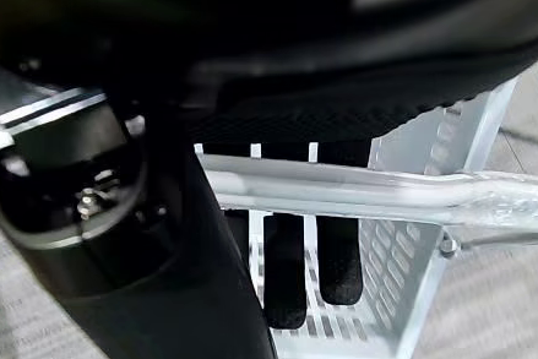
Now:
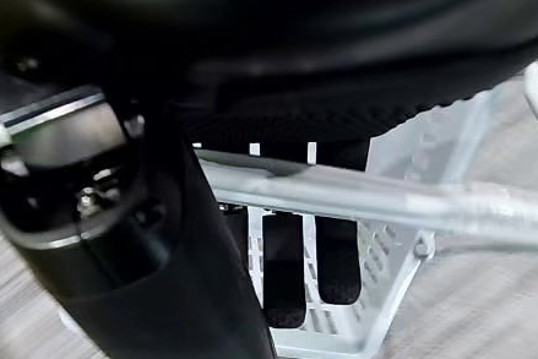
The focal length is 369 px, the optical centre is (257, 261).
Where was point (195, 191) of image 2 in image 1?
on the gripper
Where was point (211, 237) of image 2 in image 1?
on the gripper
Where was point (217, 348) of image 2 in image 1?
on the gripper
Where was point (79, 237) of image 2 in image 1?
on the gripper
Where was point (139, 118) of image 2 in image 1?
on the gripper
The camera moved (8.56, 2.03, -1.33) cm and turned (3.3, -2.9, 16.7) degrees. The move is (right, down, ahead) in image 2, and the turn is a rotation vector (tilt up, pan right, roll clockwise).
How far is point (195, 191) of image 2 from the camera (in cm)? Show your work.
In image 1: it moves with the camera, so can't triangulate
Estimated depth ≈ 6.0 cm
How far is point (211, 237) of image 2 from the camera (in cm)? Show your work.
In image 1: it moves with the camera, so can't triangulate
Estimated depth ≈ 6.5 cm
